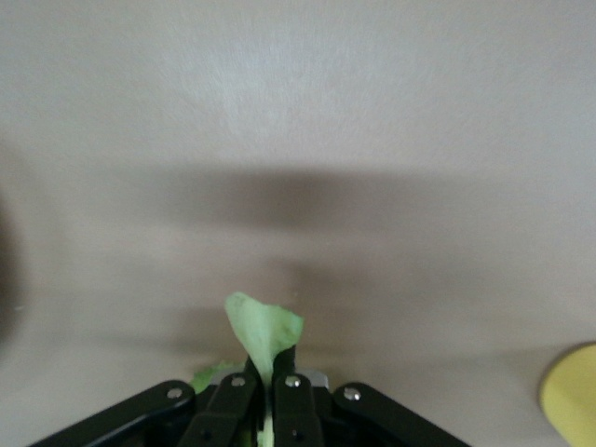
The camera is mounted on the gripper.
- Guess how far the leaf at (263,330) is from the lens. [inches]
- The leaf at (263,330) sits 5.4 in from the camera.
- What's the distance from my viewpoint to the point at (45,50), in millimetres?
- The range from the camera to the point at (45,50) is 175 mm.
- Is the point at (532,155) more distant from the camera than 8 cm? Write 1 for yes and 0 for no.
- 1
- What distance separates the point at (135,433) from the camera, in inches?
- Seen from the camera, the point at (135,433) lies at a depth of 3.7 in.
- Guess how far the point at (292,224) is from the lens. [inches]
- Measured from the camera, the point at (292,224) is 7.6 in away.
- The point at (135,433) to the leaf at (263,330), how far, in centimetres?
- As the crow flies, the point at (135,433) to the leaf at (263,330) is 5.4 cm.
